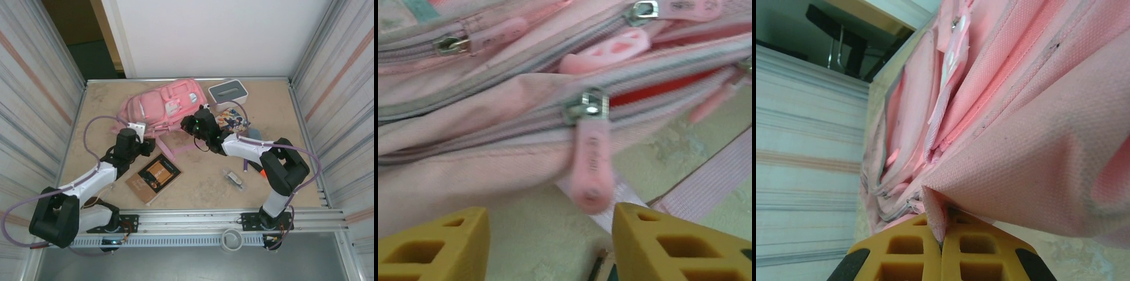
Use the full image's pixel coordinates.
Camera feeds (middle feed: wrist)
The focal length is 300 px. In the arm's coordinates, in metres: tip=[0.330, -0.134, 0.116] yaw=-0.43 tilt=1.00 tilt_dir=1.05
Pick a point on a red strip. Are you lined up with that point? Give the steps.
Red strip: at (664, 89)
Spot straight below the gripper: (528, 254)
Error right in the image ~ 0.041 m
Error up in the image ~ 0.046 m
Image right, in the arm's axes = (cos(yaw), sin(yaw)) = (cos(-0.43), sin(-0.43)) = (0.909, -0.417)
Image up, in the arm's axes = (-sin(yaw), cos(yaw)) = (0.417, 0.909)
Move = error right * image right + error up * image up = 0.041 * (0.909, -0.417) + 0.046 * (0.417, 0.909) = (0.056, 0.025) m
Goal = tip + move = (0.330, -0.134) + (0.056, 0.025) = (0.386, -0.109) m
Length of the move = sqrt(0.056**2 + 0.025**2) = 0.061 m
Lined up (within 0.02 m)? 0.061 >= 0.02, so no
